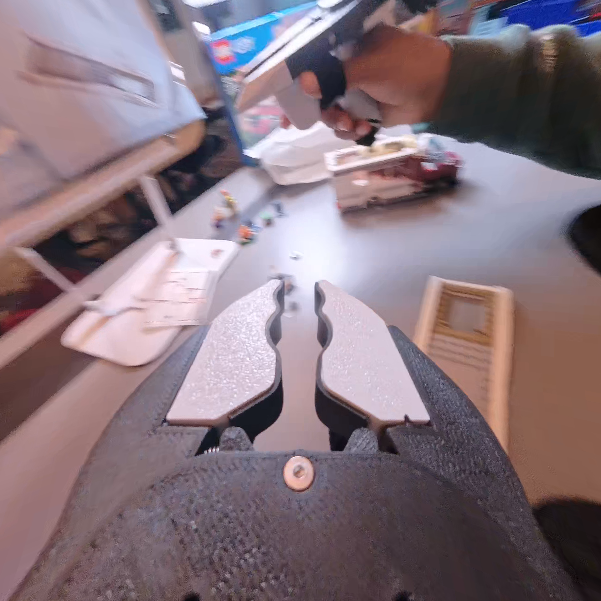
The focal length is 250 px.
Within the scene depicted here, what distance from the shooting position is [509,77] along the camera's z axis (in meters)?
0.208

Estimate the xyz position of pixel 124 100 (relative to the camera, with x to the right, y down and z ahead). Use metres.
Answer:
(-0.171, -0.194, 0.245)

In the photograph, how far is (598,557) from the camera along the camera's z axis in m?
0.120

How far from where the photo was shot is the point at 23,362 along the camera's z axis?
0.330m

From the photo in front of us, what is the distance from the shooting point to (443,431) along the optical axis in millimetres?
61

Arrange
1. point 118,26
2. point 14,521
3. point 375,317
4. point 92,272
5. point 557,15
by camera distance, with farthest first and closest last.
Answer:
point 92,272
point 557,15
point 118,26
point 14,521
point 375,317

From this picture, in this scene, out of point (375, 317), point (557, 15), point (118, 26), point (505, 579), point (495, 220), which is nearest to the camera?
point (505, 579)

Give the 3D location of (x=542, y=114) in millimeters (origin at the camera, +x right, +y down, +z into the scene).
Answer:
(207, -159, 216)

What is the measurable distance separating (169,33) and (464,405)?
4.936m

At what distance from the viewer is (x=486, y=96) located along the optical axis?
8.54 inches

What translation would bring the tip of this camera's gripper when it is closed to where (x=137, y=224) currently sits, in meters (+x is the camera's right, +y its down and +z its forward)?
(-1.169, -0.536, 1.666)

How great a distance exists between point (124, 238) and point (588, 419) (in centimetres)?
241.1

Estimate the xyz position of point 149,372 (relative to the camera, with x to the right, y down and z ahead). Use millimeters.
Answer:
(-166, 79, 277)

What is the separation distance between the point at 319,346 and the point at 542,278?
0.745ft

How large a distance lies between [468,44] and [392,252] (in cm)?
18.7

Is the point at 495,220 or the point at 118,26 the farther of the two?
the point at 495,220

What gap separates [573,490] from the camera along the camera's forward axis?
0.488 feet

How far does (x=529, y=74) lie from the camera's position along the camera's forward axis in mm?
206

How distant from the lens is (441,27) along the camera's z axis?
100.4cm

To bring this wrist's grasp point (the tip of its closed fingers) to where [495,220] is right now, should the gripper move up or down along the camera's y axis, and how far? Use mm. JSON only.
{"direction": "up", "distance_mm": 90}

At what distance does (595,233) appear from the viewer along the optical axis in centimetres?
24.4

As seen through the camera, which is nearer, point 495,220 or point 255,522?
point 255,522

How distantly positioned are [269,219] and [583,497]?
42.5cm

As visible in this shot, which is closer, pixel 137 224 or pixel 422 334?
pixel 422 334

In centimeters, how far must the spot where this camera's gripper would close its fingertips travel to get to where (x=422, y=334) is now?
14.9

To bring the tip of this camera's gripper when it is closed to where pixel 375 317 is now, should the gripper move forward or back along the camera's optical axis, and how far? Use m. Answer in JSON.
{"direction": "back", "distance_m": 0.045}

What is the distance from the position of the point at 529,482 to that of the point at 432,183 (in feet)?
1.178
